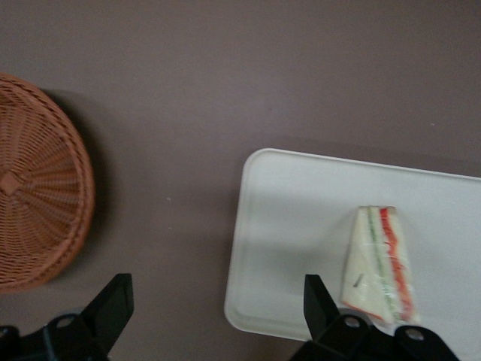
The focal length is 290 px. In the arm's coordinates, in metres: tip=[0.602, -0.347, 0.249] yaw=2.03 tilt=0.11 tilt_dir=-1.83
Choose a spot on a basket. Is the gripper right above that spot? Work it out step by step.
Basket: at (37, 203)
Going straight down, the gripper lands at: (247, 205)
Gap right in the picture ≈ -0.299 m
Gap up in the picture ≈ 0.005 m
Picture right, in the arm's axes = (cos(yaw), sin(yaw)) = (cos(2.03), sin(2.03)) = (-0.443, 0.896)
Picture up, in the arm's axes = (-sin(yaw), cos(yaw)) = (-0.896, -0.443)
Move = gap right × picture right + gap up × picture up = -0.299 × (-0.443, 0.896) + 0.005 × (-0.896, -0.443) = (0.128, -0.270) m
Target = tip + move = (0.602, -0.347) + (0.128, -0.270) = (0.730, -0.617) m
Distance to move = √(0.128² + (-0.270)²) = 0.299 m
Lined up (within 0.02 m)? 0.299 ≥ 0.02, so no
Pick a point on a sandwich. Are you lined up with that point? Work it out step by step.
Sandwich: at (379, 263)
Going straight down, the gripper lands at: (247, 205)
Gap right in the picture ≈ 0.159 m
Gap up in the picture ≈ -0.060 m
Picture right, in the arm's axes = (cos(yaw), sin(yaw)) = (cos(2.03), sin(2.03)) = (-0.443, 0.896)
Picture up, in the arm's axes = (-sin(yaw), cos(yaw)) = (-0.896, -0.443)
Move = gap right × picture right + gap up × picture up = 0.159 × (-0.443, 0.896) + (-0.060) × (-0.896, -0.443) = (-0.017, 0.169) m
Target = tip + move = (0.602, -0.347) + (-0.017, 0.169) = (0.585, -0.178) m
Distance to move = √((-0.017)² + 0.169²) = 0.170 m
Lined up (within 0.02 m)? 0.170 ≥ 0.02, so no
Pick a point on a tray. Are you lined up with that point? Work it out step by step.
Tray: at (292, 241)
Going straight down, the gripper lands at: (247, 205)
Gap right in the picture ≈ 0.063 m
Gap up in the picture ≈ -0.051 m
Picture right, in the arm's axes = (cos(yaw), sin(yaw)) = (cos(2.03), sin(2.03)) = (-0.443, 0.896)
Picture up, in the arm's axes = (-sin(yaw), cos(yaw)) = (-0.896, -0.443)
Move = gap right × picture right + gap up × picture up = 0.063 × (-0.443, 0.896) + (-0.051) × (-0.896, -0.443) = (0.018, 0.079) m
Target = tip + move = (0.602, -0.347) + (0.018, 0.079) = (0.620, -0.268) m
Distance to move = √(0.018² + 0.079²) = 0.081 m
Lined up (within 0.02 m)? 0.081 ≥ 0.02, so no
